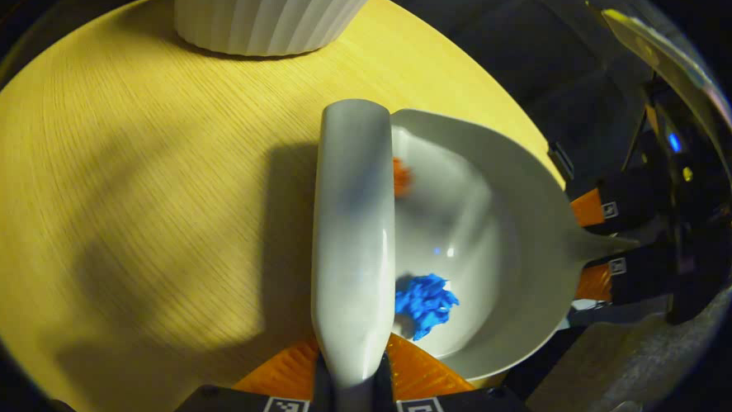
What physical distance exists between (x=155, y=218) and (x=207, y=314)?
0.075m

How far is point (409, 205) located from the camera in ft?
0.589

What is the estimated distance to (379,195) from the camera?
0.108 meters

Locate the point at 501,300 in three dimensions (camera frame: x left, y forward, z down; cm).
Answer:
(-11.3, 18.4, 8.7)

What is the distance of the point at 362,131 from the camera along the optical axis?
117 millimetres

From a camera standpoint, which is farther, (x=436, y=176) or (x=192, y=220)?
(x=436, y=176)

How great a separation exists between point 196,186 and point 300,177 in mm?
70

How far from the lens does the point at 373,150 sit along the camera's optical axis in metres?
0.115

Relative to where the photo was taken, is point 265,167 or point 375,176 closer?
point 375,176

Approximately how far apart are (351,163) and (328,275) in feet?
0.175

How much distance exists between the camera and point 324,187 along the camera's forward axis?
0.354 ft

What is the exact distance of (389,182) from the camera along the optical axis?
114 mm

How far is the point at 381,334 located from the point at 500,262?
0.147m

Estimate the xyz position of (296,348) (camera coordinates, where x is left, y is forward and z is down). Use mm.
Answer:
(32, 104, 76)

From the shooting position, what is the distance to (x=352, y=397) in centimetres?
8.0

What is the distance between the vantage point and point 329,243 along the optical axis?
0.100 meters
